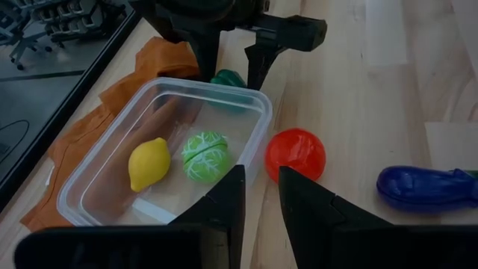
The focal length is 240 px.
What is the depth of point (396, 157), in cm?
21.6
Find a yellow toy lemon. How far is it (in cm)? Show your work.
Position in the image: (150, 158)
Endpoints: (128, 171), (170, 157)
Apparent size = sqrt((170 - 128)^2 + (171 - 157)^2) = 44 px
Actual size: about 4.6 cm
Distance from the camera = focal length * actual size / apparent size = 240 * 4.6 / 44 = 25.1 cm
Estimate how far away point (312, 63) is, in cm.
31.2
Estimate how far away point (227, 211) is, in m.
0.065
